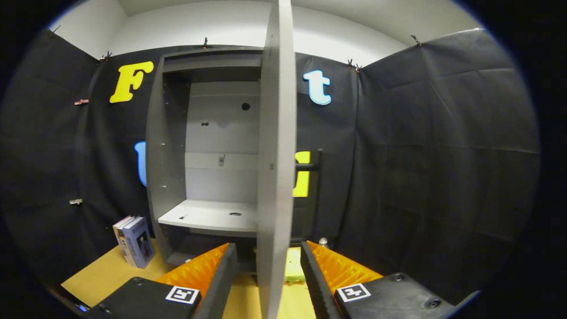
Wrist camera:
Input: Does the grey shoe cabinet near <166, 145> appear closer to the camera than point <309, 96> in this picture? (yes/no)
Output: yes
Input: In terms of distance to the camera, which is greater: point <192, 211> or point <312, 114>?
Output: point <312, 114>
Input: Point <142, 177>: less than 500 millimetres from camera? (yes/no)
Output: no
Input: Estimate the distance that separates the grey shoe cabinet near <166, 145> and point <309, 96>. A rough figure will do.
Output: around 842 millimetres
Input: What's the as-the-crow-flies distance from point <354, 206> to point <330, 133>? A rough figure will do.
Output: around 537 millimetres
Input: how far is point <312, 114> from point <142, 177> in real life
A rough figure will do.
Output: around 1030 millimetres
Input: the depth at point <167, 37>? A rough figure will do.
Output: around 821 millimetres
